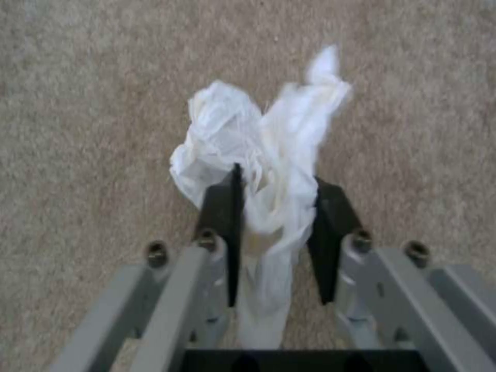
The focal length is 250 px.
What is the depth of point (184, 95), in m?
0.143
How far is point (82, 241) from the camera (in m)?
0.123
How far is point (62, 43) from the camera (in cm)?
14.5
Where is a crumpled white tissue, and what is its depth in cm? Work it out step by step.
Position in the image: (258, 150)
Opposite edges: (170, 163), (314, 203)
Size in the image = √((314 − 170)² + (203 − 163)²) = 149 px
Real size ≈ 7.4 cm
Depth = focal length × real size ÷ size in the image = 250 × 7.4 ÷ 149 = 12.4 cm
